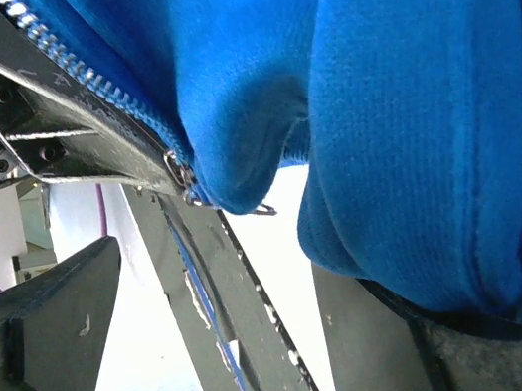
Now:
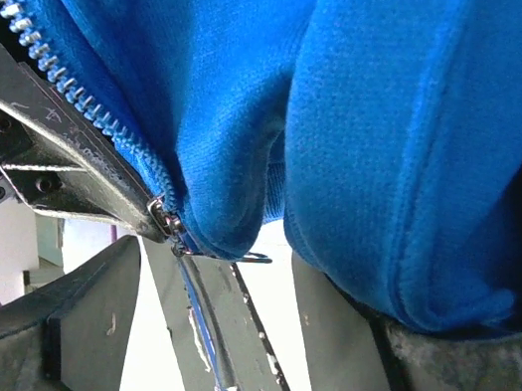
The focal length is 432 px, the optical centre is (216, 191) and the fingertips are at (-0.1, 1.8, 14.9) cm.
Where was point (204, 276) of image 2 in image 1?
[196, 238]
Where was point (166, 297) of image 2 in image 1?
[161, 263]
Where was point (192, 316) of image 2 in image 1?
[188, 278]
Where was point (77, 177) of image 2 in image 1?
[84, 142]
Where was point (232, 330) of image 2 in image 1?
[228, 287]
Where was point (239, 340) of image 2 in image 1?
[236, 296]
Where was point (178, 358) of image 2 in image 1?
[177, 319]
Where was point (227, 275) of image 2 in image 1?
[219, 234]
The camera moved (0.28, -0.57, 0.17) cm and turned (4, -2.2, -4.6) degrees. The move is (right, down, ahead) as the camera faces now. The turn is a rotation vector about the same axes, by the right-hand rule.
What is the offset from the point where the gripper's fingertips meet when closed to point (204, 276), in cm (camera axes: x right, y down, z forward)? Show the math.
In image 1: (196, 238)
Lens distortion: small
With the camera's turn undone = (196, 238) rotated by (-4, 2.2, 4.6) degrees = (208, 268)
Shift in y = 268 - 276 = -8 px, too small to triangulate
Estimated depth ≈ 29.7 cm
Right of the camera = (x - centre x) * depth / focal length = (204 - 216) * 29.7 / 432 = -0.8 cm
Down from the camera = (y - centre y) * depth / focal length = (276 - 191) * 29.7 / 432 = 5.8 cm
Offset = (right, down, depth) - fingertips = (-0.8, 5.8, 29.7) - (-0.1, 1.8, 14.9) = (-0.7, 4.0, 14.8) cm
Between the fingers? no
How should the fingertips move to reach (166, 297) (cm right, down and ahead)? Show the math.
In image 1: (161, 263)
Lens distortion: small
With the camera's turn undone = (161, 263) rotated by (-4, 2.2, 4.6) degrees = (170, 290)
Shift in y = 290 - 297 = -7 px, too small to triangulate
Estimated depth ≈ 35.4 cm
Right of the camera = (x - centre x) * depth / focal length = (166 - 216) * 35.4 / 432 = -4.1 cm
Down from the camera = (y - centre y) * depth / focal length = (297 - 191) * 35.4 / 432 = 8.7 cm
Offset = (right, down, depth) - fingertips = (-4.1, 8.7, 35.4) - (-0.1, 1.8, 14.9) = (-4.0, 6.9, 20.5) cm
Between the fingers? no
